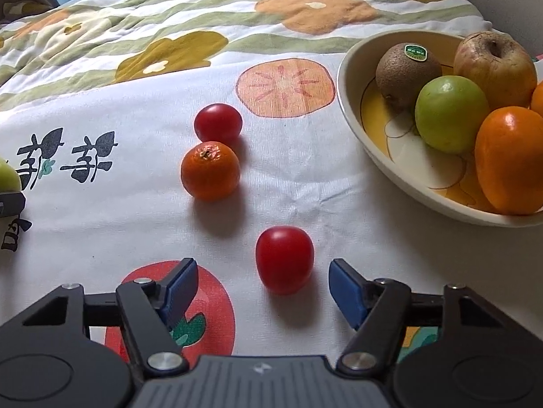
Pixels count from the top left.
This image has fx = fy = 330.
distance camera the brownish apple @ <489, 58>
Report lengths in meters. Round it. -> 0.18 meters
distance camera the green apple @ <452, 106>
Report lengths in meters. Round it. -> 0.17 meters
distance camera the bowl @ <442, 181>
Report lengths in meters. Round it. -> 0.19 meters
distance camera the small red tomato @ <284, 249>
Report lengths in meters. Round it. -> 0.16 meters
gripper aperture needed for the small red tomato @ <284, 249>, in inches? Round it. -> 1 inch
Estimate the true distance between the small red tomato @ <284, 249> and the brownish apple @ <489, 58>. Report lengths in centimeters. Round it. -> 19 centimeters
